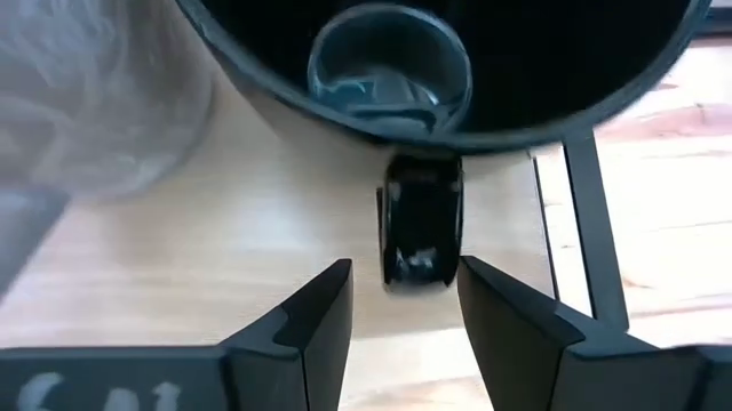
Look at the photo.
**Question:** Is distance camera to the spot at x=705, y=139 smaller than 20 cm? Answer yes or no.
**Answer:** No

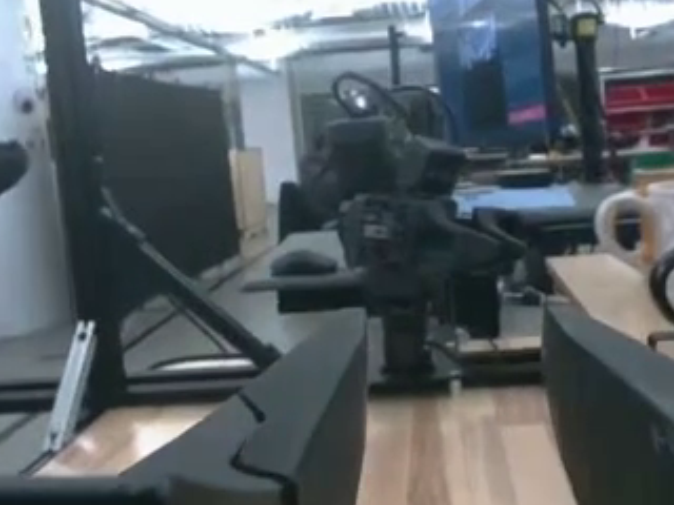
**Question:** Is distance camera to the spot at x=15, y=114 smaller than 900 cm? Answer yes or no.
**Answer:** Yes

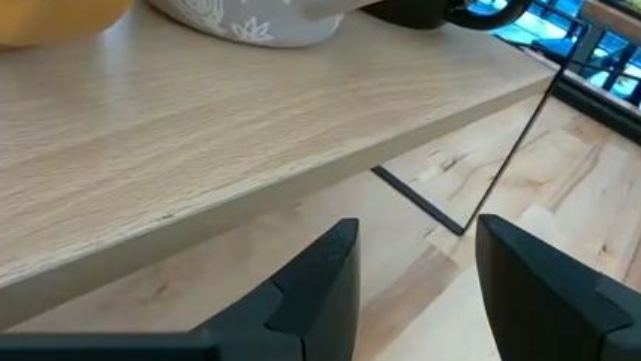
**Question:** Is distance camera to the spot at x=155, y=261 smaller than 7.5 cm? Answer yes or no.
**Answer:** No

